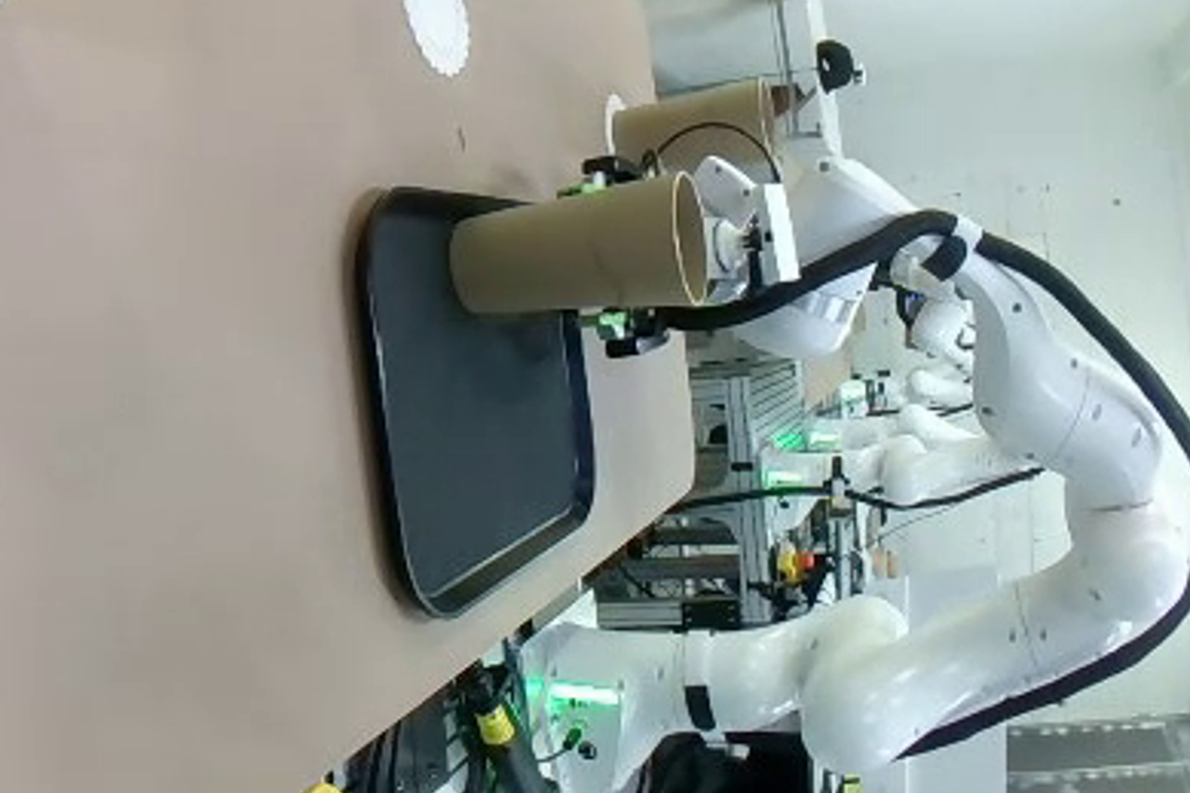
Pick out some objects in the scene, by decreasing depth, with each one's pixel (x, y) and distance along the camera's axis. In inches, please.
- brown cardboard tube: [735, 120], 40.6 in
- black tray: [484, 430], 30.0 in
- brown cardboard tube: [643, 243], 26.1 in

